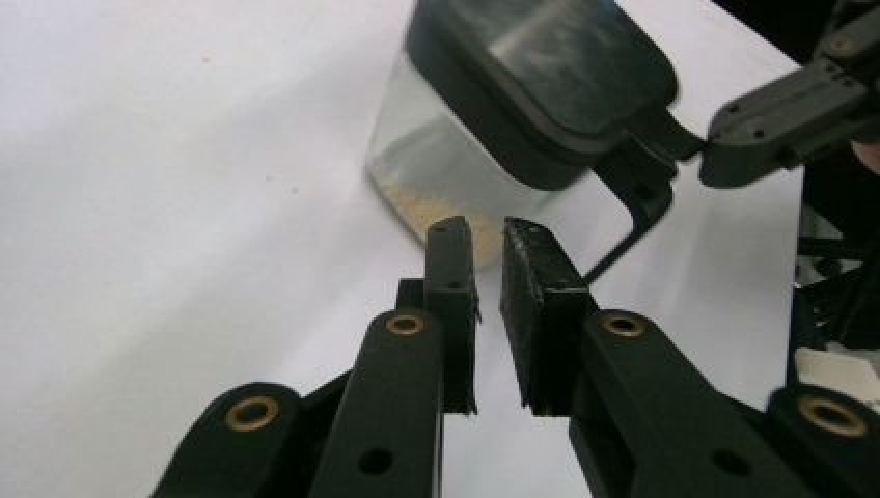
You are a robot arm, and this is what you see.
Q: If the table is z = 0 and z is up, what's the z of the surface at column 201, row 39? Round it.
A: 0 cm.
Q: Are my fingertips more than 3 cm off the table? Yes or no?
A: Yes.
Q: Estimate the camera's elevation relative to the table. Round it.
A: 16 cm.
